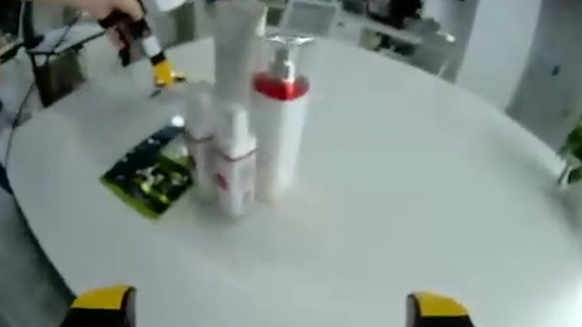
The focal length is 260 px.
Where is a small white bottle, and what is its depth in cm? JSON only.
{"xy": [236, 141], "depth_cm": 18.8}
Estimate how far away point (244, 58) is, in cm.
19.4
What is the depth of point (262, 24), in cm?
17.5
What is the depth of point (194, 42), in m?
0.77
